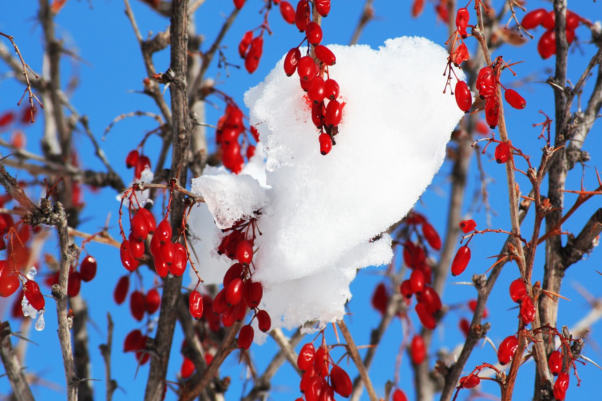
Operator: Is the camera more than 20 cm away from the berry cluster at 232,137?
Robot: yes
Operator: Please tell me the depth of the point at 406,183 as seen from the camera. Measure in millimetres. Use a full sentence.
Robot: From where the picture was taken, the point at 406,183 is about 251 mm away.
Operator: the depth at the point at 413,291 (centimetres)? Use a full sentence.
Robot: The camera is separated from the point at 413,291 by 31.9 cm.
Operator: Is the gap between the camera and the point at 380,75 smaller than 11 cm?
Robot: no
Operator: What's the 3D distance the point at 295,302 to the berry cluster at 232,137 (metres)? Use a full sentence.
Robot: The berry cluster at 232,137 lies at a distance from the point at 295,302 of about 0.089 m.
